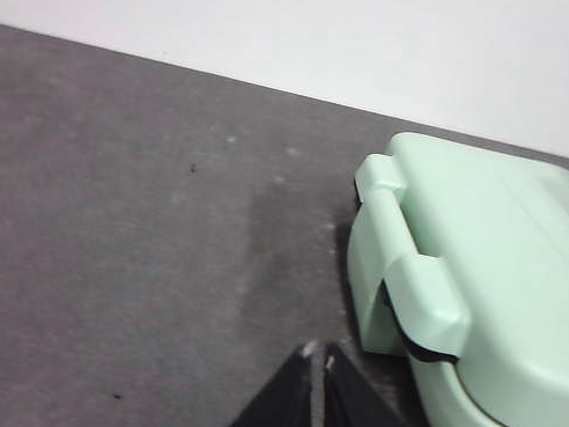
side offset from the fingertips to the lid (mm) ... right 112
remaining end effector advance to the lid (mm) ... 118
